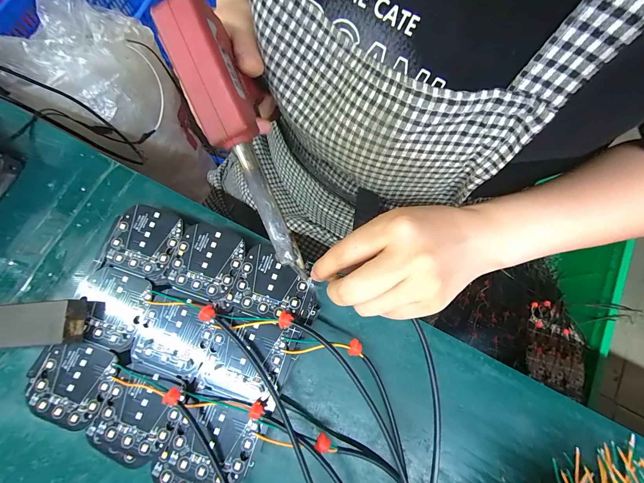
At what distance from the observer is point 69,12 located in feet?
1.399

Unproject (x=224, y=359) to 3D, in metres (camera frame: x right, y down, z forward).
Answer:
(-0.069, 0.083, 0.201)

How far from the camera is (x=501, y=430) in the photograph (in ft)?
0.657

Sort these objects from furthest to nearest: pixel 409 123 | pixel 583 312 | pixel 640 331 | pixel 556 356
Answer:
1. pixel 640 331
2. pixel 583 312
3. pixel 556 356
4. pixel 409 123

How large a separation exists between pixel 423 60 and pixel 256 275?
17.4 cm

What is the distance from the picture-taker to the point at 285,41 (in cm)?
18.1

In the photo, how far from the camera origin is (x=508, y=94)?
0.441 ft

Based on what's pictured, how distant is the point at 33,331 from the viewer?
19.0cm

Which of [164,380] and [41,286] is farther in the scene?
[41,286]

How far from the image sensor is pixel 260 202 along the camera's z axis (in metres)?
0.182

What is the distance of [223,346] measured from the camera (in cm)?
20.3

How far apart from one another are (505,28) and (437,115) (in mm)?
44

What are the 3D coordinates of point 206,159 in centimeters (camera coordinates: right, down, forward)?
(-29.3, -20.8, 72.0)

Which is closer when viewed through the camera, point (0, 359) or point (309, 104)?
point (309, 104)

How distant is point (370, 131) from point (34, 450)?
0.320 meters

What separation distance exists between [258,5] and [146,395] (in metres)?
0.264

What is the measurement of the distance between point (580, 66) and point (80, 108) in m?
0.591

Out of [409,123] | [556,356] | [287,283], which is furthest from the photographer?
[556,356]

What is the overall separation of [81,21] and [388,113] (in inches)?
22.63

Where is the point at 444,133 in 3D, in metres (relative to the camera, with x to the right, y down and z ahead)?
(0.068, -0.060, 0.158)

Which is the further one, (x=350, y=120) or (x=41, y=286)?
(x=41, y=286)

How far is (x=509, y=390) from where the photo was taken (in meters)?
0.208

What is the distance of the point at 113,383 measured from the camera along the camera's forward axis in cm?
19.7
